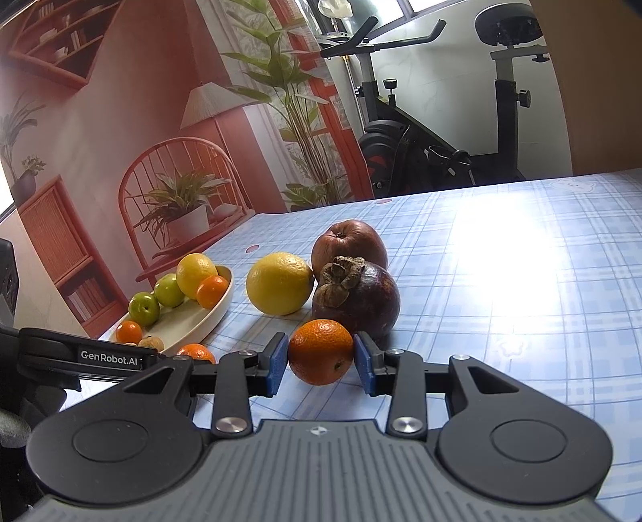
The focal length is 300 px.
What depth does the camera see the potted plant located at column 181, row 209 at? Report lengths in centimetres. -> About 88.2 centimetres
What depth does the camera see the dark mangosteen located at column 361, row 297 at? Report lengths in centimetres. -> About 17.8 centimetres
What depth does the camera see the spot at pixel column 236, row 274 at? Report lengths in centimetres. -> About 41.2 centimetres
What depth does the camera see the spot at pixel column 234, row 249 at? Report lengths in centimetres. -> About 52.1 centimetres
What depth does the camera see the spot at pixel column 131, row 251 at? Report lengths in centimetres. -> About 82.4 centimetres
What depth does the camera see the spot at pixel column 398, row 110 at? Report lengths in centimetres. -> About 101.2 centimetres
